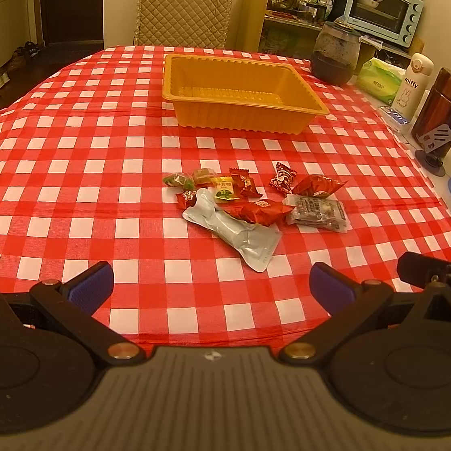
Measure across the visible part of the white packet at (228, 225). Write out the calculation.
Physical size ≈ 10.4 cm
Opposite edges: (195, 204), (272, 253)
Size in pixels = sqrt((272 - 195)^2 + (253 - 204)^2) = 91 px
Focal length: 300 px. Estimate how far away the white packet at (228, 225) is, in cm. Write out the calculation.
Distance = focal length * physical size / size in pixels = 300 * 10.4 / 91 = 34.3 cm
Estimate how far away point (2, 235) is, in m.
0.29
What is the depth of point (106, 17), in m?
1.35
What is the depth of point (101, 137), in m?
0.45
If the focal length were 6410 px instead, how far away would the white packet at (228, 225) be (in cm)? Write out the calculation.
Distance = focal length * physical size / size in pixels = 6410 * 10.4 / 91 = 732.6 cm
